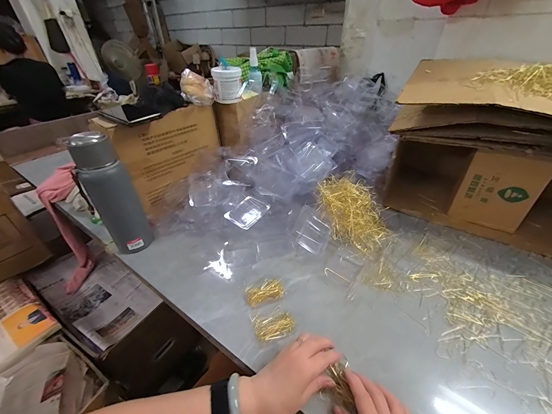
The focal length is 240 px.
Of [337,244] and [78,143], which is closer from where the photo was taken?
[78,143]

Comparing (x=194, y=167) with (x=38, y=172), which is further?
(x=38, y=172)

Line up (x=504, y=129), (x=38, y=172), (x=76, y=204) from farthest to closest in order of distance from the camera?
(x=38, y=172), (x=76, y=204), (x=504, y=129)

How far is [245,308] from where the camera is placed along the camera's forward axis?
17.96 inches

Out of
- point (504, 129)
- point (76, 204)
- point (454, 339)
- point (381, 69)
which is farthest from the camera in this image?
point (381, 69)

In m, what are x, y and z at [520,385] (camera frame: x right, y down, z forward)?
(0.364, 0.266, 0.355)

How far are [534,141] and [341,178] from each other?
14.62 inches

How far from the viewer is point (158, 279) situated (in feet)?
1.72

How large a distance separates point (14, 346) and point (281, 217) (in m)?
0.86

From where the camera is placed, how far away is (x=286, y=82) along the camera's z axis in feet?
2.56

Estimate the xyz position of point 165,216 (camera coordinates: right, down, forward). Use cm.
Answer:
(-28.6, 2.5, 61.8)

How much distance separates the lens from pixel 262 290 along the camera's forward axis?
0.48 meters

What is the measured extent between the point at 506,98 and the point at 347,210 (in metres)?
0.37

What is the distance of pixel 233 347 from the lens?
1.318ft

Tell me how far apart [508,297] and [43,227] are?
6.136 ft

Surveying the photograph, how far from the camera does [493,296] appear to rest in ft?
1.55

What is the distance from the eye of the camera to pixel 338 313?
449 millimetres

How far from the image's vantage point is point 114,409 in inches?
11.14

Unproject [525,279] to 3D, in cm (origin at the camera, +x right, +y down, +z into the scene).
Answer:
(53.4, 15.5, 51.1)

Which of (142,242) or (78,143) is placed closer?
(78,143)

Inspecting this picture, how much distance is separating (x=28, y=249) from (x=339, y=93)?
1293mm

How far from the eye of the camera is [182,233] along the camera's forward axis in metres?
0.62

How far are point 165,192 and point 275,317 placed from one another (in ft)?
1.53
